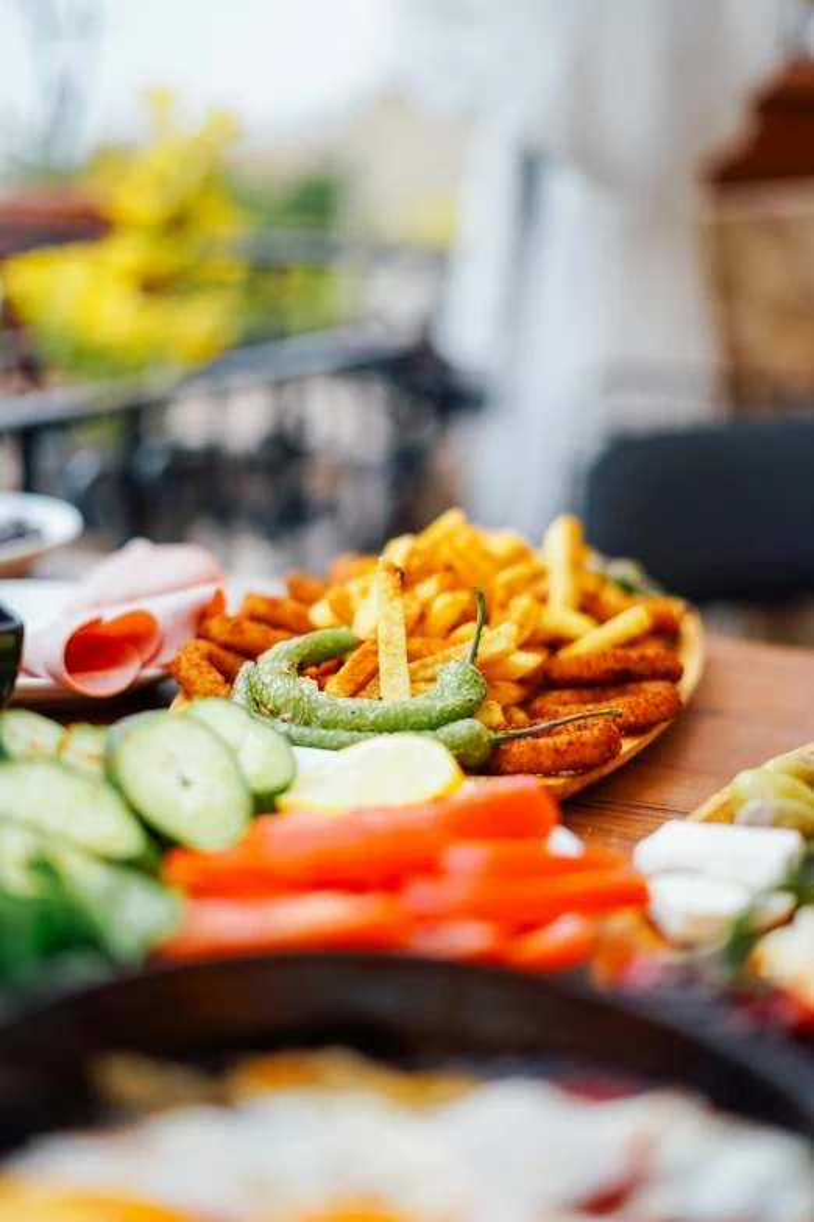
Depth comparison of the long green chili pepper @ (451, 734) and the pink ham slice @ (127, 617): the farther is the pink ham slice.
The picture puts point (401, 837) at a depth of 68.3cm.
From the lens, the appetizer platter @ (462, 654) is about 91.1cm away.
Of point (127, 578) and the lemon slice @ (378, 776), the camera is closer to the lemon slice @ (378, 776).
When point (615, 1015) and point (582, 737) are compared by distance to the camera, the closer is point (615, 1015).
